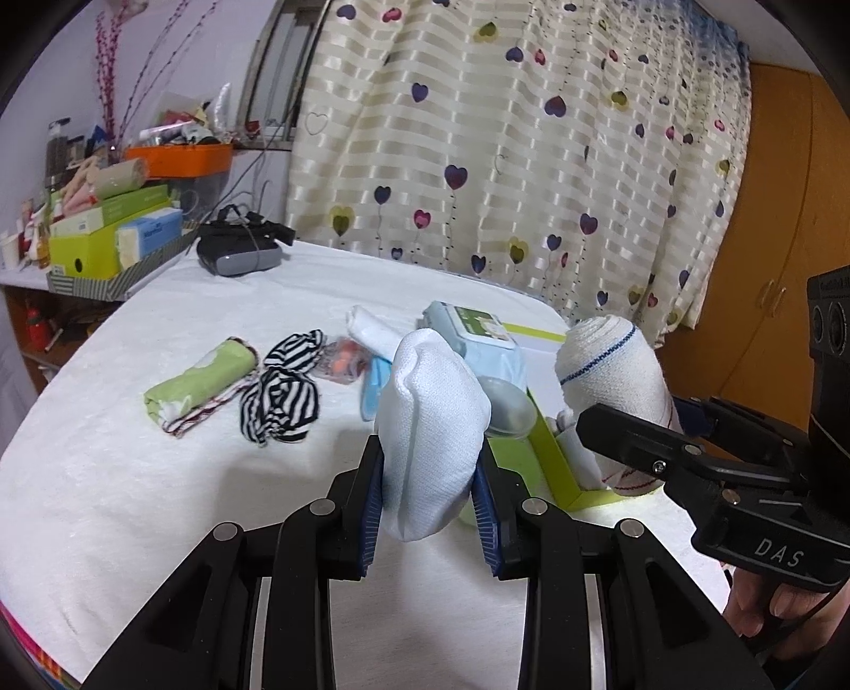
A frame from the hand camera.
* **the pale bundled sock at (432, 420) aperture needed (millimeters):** 35
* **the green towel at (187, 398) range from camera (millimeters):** 203
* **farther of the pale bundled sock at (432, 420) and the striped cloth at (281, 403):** striped cloth
